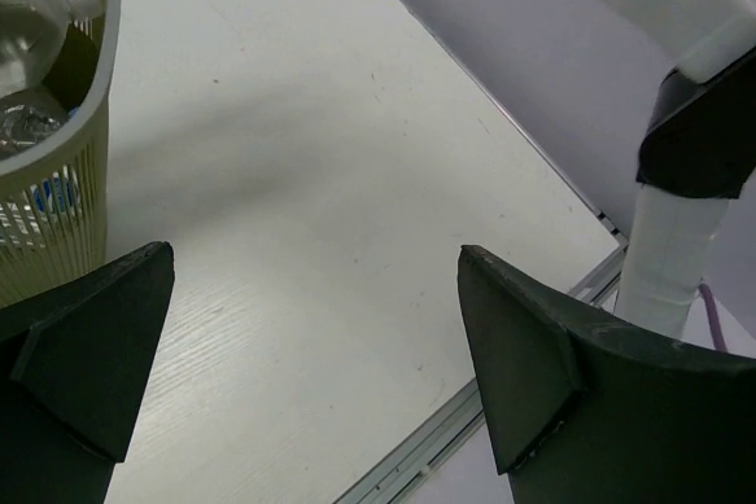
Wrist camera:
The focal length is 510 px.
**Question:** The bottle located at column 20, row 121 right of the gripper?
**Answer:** No

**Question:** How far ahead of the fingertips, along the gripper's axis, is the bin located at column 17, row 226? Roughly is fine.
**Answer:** Approximately 8 cm

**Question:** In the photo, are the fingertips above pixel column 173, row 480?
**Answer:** Yes

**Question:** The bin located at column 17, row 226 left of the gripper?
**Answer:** Yes

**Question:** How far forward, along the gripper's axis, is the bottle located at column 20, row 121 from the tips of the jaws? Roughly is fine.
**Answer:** Approximately 16 cm

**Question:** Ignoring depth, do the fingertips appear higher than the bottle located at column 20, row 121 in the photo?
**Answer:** No

